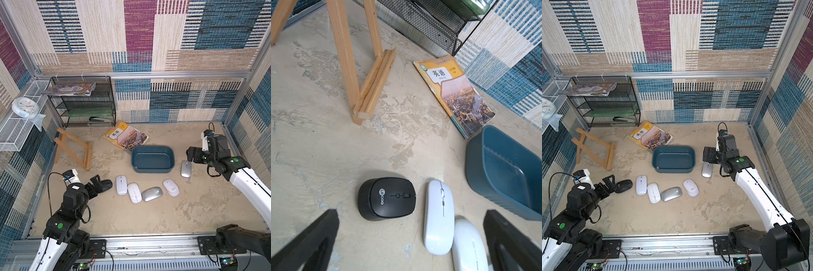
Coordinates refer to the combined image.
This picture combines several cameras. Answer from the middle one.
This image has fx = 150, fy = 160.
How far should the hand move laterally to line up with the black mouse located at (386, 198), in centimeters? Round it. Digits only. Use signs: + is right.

-4

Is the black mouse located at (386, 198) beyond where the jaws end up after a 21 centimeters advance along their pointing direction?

no

